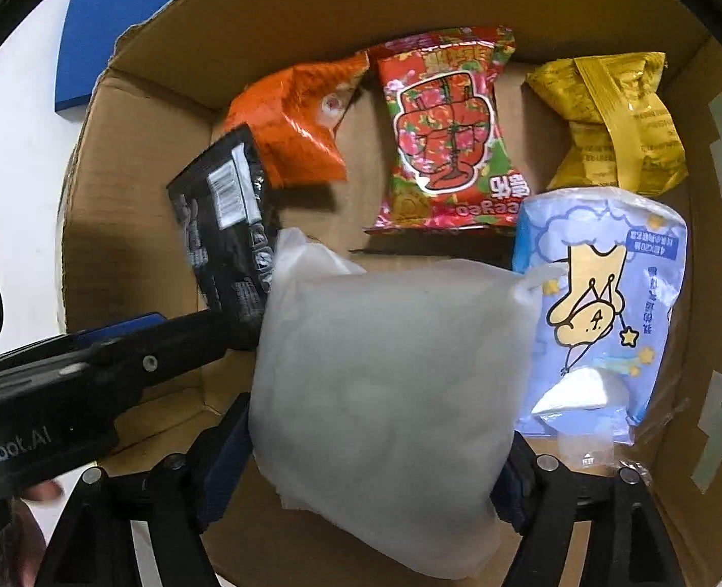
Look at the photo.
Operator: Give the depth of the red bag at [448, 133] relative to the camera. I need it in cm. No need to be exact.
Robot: 12
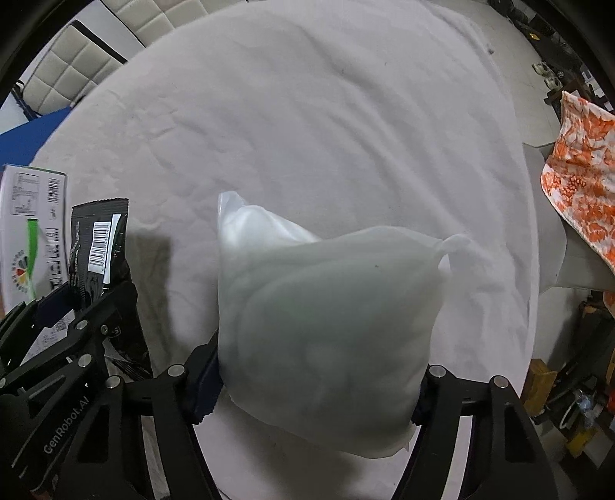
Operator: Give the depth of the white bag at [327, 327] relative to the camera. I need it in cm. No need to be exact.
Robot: 8
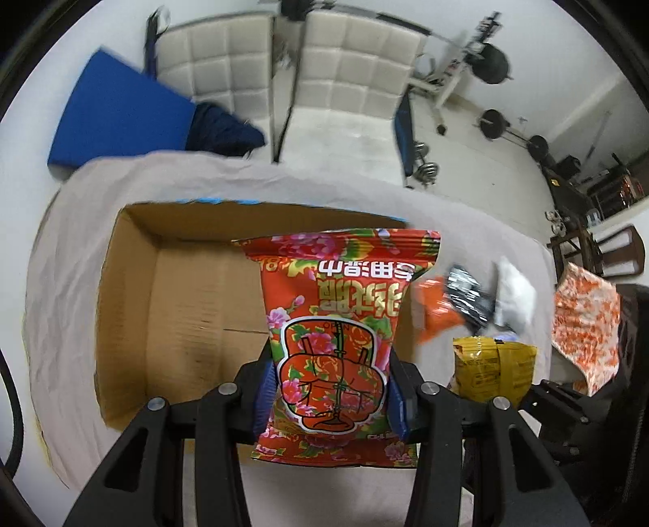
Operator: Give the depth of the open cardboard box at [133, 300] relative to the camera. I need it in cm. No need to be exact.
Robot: 24
